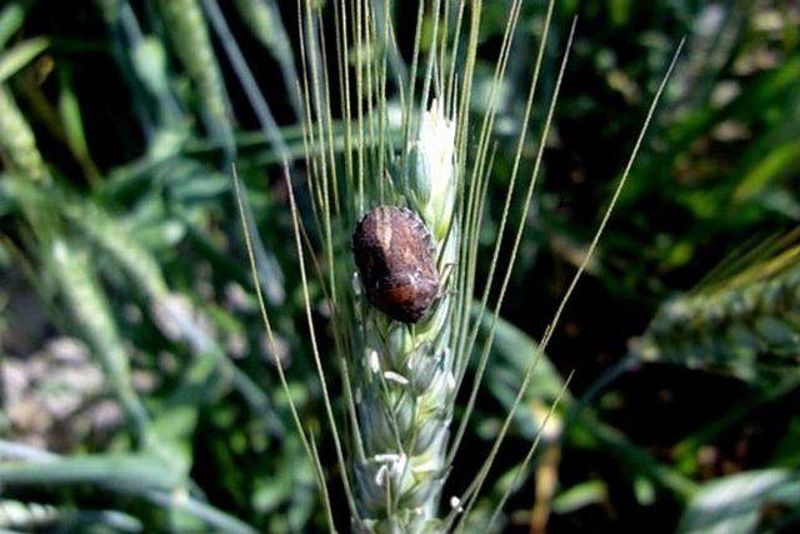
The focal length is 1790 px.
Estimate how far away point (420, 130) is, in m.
0.17
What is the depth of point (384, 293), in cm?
15.8
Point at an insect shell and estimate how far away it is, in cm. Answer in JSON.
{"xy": [396, 263], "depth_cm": 15.5}
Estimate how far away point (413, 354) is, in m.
0.17
